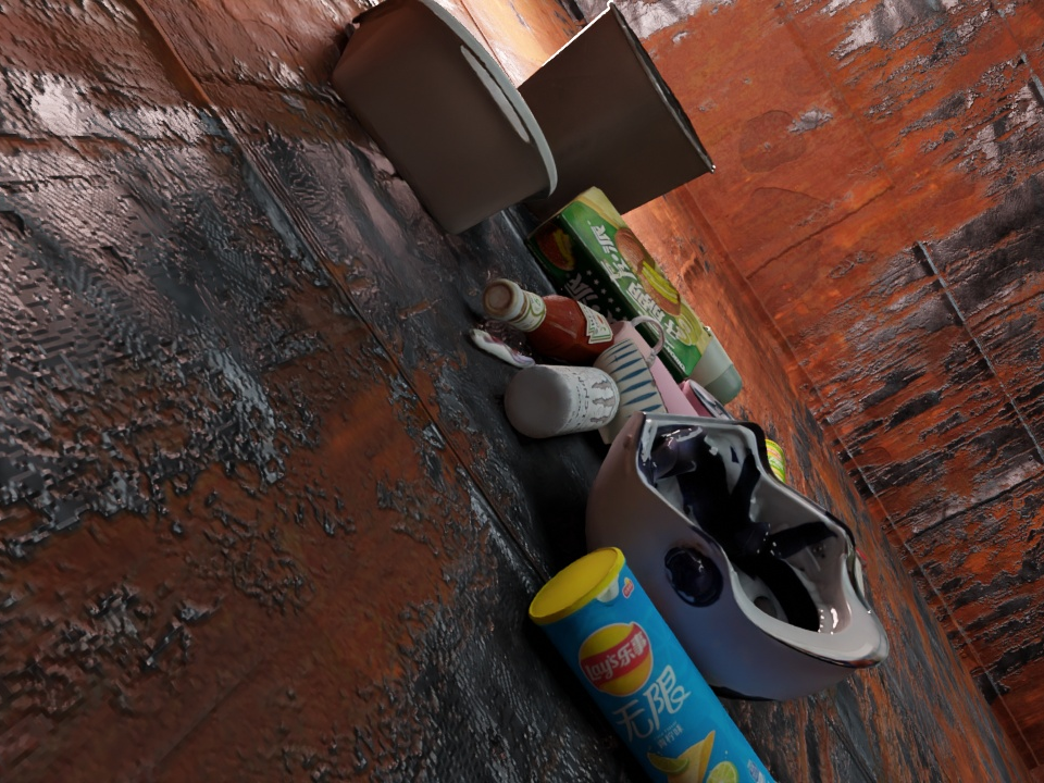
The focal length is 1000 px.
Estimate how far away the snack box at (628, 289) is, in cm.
117.0
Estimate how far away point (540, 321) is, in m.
0.89
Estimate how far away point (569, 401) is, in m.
0.82
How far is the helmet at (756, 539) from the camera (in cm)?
77.0
